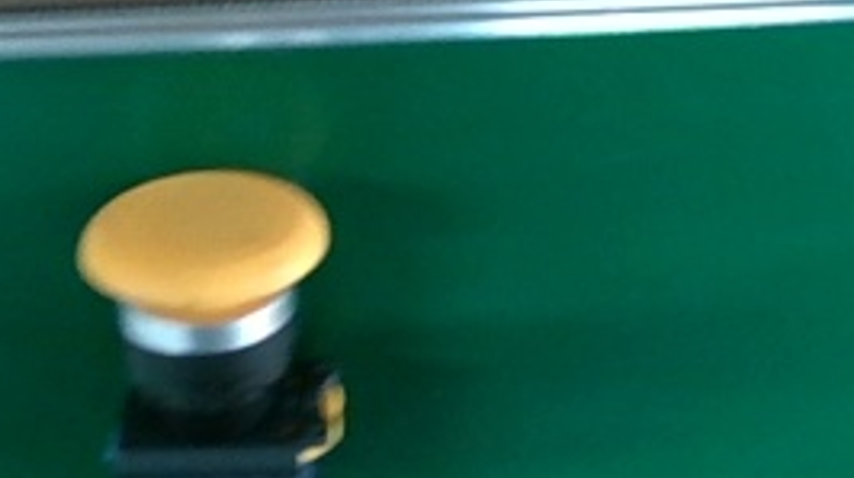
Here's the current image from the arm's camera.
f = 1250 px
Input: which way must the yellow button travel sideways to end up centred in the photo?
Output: Right
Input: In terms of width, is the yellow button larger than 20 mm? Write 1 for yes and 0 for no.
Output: 1
